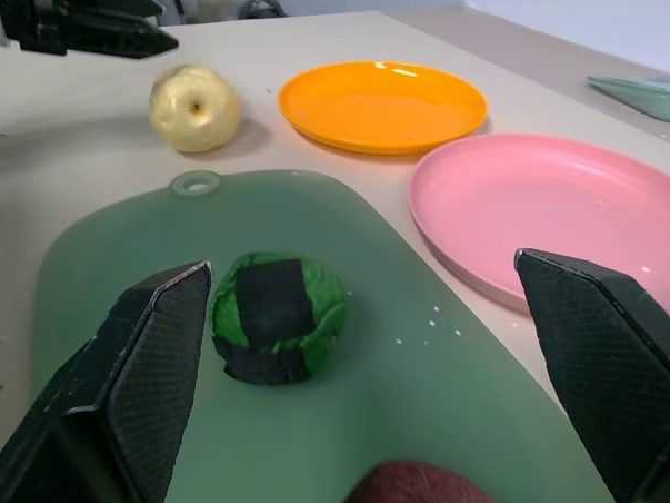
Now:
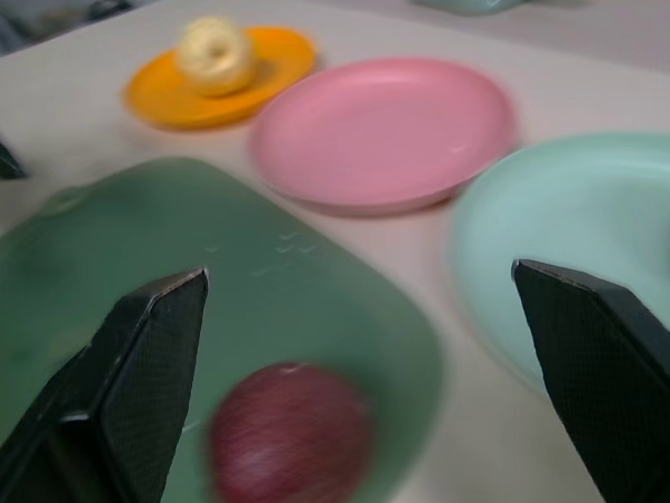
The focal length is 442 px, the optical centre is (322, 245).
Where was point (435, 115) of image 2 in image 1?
[621, 222]
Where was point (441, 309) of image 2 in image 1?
hidden
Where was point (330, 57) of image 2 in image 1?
[499, 121]
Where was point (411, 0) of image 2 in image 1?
[590, 84]
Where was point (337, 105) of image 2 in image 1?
[503, 174]
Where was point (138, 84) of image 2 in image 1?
[293, 88]
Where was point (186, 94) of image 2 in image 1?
[339, 112]
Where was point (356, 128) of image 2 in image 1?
[523, 207]
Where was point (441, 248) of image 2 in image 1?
hidden
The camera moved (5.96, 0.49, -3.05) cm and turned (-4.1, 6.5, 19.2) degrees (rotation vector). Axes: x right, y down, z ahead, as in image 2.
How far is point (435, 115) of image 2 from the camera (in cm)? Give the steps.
Same point in image 1: (621, 222)
Lens distortion: small
Corrected for the turn = (621, 222) rotated by (4.1, -6.5, -19.2) degrees = (530, 109)
Shift in x = 530 - 435 = 95 px
Pixels from centre = 530 - 322 = 208 px
Depth = (focal length * move right - pixels from centre * move ahead) / shift = (442 * 5.96 - 208 * (-3.05)) / 95 = (2634.32 - (-634.4)) / 95 = 3268.72 / 95 = 34.4 cm
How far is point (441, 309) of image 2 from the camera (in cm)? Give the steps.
Same point in image 1: hidden, so can't triangulate
Depth ~ 22.2 cm
